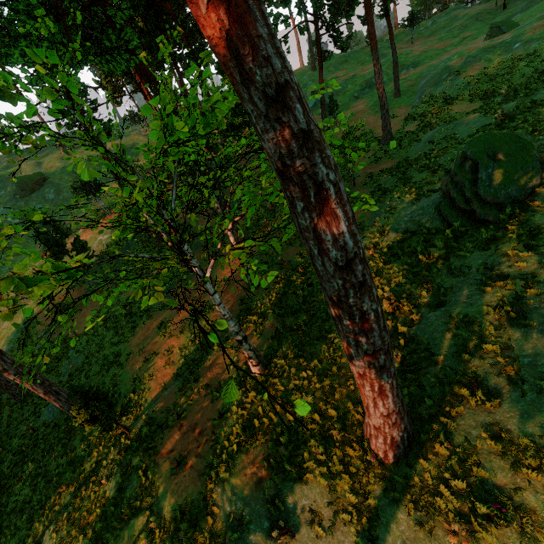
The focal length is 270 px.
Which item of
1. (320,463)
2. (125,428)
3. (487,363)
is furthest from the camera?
(125,428)

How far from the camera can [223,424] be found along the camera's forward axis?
33.9ft

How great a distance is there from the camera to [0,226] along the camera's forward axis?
4.46m

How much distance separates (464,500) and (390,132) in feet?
92.3

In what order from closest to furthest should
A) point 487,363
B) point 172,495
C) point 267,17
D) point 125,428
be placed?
point 267,17 < point 487,363 < point 172,495 < point 125,428

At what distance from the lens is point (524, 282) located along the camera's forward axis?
7.76 meters

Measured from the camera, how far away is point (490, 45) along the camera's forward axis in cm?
2878

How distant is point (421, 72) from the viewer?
36.8 m

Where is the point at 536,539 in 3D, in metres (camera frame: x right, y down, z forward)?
(4.80, 4.85, 4.93)

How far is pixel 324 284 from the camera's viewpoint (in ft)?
13.6

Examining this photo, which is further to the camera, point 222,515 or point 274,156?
point 222,515

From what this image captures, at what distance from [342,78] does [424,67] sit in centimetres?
1335

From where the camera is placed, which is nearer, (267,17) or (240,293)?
(267,17)

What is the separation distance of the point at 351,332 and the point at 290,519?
666 cm

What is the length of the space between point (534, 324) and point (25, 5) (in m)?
19.8

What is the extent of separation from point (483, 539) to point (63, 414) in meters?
22.2

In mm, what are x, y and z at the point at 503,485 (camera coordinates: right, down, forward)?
(4717, 4353, 5539)

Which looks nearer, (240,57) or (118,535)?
(240,57)

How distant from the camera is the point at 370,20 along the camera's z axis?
22062 mm

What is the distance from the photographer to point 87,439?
14844mm

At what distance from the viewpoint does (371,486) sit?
6.75 meters

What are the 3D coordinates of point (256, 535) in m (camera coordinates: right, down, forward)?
(-0.44, 7.43, 7.65)

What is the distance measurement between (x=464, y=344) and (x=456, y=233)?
17.1 feet
